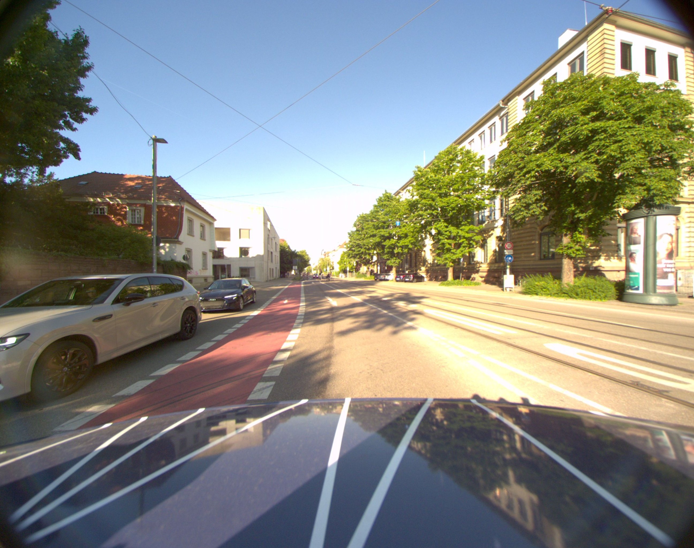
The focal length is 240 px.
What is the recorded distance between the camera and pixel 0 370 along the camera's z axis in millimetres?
2659

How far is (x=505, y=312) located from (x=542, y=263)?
52.9 ft

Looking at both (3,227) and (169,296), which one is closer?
(169,296)

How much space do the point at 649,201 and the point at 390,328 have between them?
14.0m

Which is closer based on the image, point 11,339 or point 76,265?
point 11,339

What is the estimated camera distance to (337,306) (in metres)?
11.9

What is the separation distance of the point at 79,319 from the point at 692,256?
34.3 m

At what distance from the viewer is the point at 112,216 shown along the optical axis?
20411 millimetres

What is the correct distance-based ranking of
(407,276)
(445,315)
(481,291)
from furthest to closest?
(407,276) → (481,291) → (445,315)

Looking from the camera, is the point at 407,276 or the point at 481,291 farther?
the point at 407,276

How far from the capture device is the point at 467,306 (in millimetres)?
11619

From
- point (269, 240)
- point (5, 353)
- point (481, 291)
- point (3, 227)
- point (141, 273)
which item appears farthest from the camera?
point (269, 240)

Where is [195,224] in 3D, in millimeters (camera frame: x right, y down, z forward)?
(-15606, -5321, 24787)

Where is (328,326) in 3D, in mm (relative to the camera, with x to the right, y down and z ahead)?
(-630, 1591, 7751)

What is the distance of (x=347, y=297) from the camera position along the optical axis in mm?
15955

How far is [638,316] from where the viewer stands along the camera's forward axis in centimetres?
917

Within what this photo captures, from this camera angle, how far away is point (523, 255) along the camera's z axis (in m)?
23.4

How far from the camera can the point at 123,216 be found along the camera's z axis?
20595 millimetres

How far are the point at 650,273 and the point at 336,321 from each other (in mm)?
14260

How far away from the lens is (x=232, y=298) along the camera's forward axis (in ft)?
33.2

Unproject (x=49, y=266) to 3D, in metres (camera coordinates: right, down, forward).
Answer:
(-11.84, -0.42, 9.65)

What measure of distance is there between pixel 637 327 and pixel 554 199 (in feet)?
35.2

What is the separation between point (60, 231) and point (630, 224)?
26705 mm
